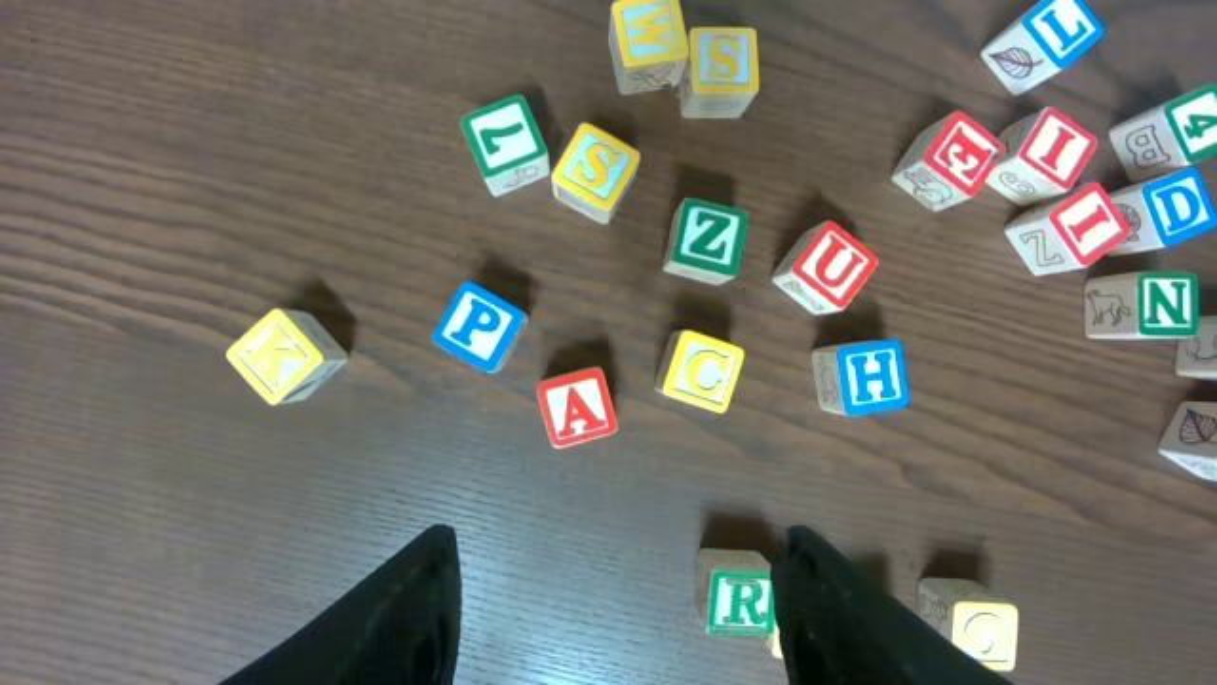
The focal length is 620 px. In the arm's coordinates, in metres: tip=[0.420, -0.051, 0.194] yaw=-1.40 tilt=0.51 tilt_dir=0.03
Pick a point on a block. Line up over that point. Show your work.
Block: at (577, 404)
Spot straight below the gripper: (577, 441)
Offset right in the picture ≈ 0.000 m
Offset up in the picture ≈ 0.016 m
Picture right, in the arm's axes = (cos(yaw), sin(yaw)) = (cos(-1.40), sin(-1.40)) = (0.170, -0.985)
Picture up, in the arm's axes = (-sin(yaw), cos(yaw)) = (0.985, 0.170)
Move = offset right × picture right + offset up × picture up = 0.000 × (0.170, -0.985) + 0.016 × (0.985, 0.170) = (0.016, 0.003) m
New position = tip + move = (0.420, -0.051) + (0.016, 0.003) = (0.436, -0.048) m
Distance to move = √(0.016² + 0.003²) = 0.016 m
Already lined up (within 0.02 m)? 0.016 < 0.02, so yes
